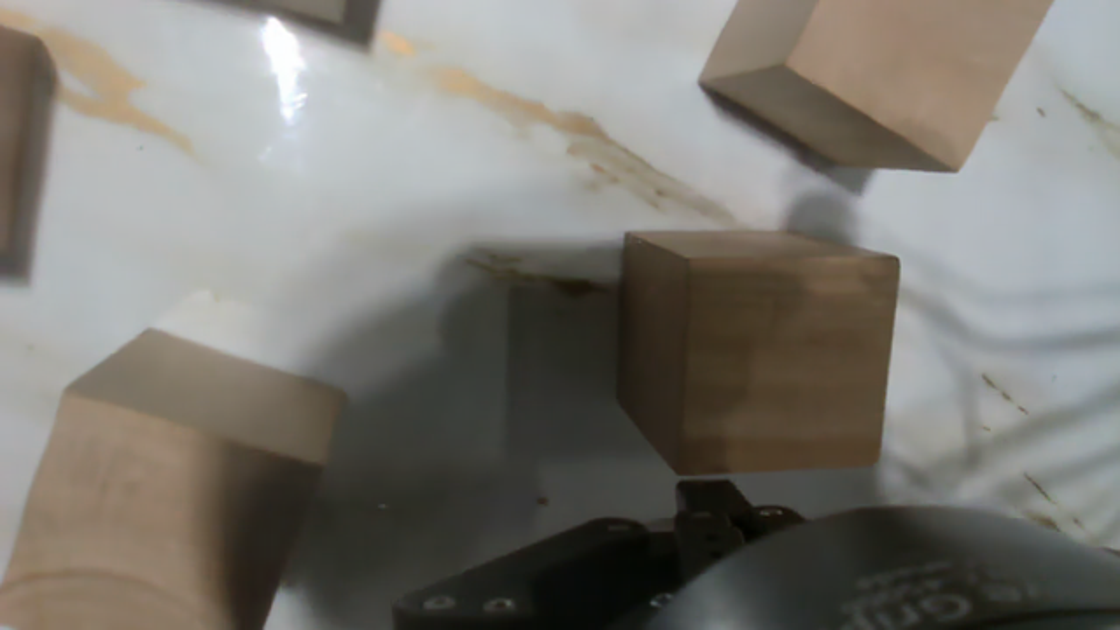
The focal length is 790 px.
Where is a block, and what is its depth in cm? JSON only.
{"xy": [756, 317], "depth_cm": 20.6}
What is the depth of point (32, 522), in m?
0.174
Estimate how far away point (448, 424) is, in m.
0.254
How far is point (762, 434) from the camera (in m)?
0.214
